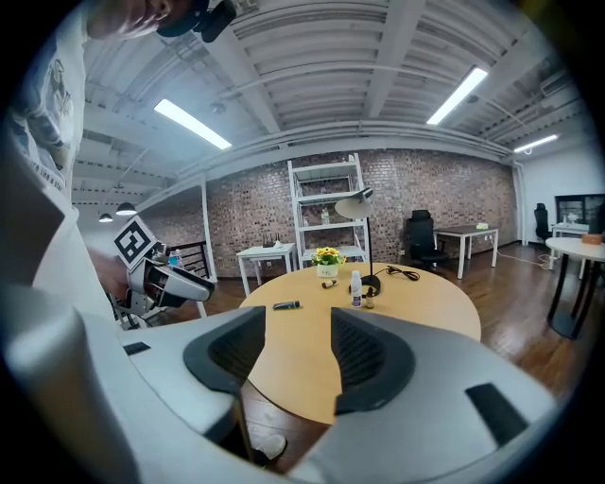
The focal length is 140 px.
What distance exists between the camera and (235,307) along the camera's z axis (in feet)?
6.311

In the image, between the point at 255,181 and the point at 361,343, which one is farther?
the point at 255,181

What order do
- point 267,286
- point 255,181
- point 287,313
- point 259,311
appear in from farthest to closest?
point 255,181
point 267,286
point 287,313
point 259,311

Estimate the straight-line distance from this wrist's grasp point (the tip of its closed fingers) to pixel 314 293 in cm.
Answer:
59.8

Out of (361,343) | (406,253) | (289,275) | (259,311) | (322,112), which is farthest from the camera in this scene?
(406,253)

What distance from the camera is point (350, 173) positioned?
2281 mm

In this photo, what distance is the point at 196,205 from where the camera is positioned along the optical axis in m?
3.119

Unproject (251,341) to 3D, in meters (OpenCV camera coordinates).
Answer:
(-0.030, 0.067, 0.076)

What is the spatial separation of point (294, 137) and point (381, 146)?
1.657 meters

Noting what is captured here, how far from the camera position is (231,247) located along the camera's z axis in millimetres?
3001

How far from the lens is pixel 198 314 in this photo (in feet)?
5.570

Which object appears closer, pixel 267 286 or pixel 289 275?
pixel 267 286

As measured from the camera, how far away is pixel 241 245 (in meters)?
2.948

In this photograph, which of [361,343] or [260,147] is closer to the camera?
[361,343]

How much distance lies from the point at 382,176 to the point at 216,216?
3.564m

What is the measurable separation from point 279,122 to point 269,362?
9.265 ft

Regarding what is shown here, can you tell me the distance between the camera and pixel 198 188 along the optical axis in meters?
3.075

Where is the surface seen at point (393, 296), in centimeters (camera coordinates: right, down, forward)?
(39.3, 25.0, 50.5)

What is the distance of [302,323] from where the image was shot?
1.457ft

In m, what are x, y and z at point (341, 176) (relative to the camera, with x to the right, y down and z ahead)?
(0.765, -1.085, 2.407)

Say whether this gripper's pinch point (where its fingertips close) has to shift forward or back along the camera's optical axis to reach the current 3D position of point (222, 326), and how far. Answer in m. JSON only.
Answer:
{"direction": "back", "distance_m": 0.049}

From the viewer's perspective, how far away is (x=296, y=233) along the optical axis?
200.2 cm

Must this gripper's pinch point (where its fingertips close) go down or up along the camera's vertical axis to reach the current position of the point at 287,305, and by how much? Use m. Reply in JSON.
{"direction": "down", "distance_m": 0.231}

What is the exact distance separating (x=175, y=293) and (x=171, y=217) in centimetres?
477.9

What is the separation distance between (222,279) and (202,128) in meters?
3.060

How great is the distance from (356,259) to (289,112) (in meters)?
2.863

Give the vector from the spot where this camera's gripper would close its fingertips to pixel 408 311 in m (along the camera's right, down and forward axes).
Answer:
(0.387, 0.208, 0.283)
